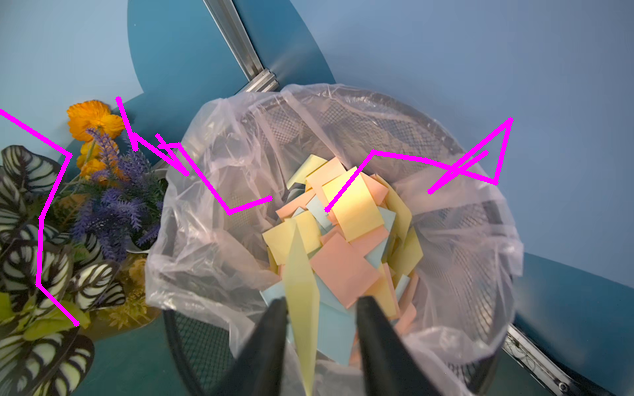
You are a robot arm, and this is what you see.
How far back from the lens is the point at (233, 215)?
Around 0.217 m
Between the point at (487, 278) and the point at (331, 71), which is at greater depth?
The point at (331, 71)
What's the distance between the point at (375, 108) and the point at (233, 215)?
Around 0.158 m
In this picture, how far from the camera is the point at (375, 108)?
Around 0.176 m
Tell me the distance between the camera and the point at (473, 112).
Around 0.176 m
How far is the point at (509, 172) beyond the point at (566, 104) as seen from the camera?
Around 0.058 m
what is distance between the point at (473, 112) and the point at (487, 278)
Around 0.116 m
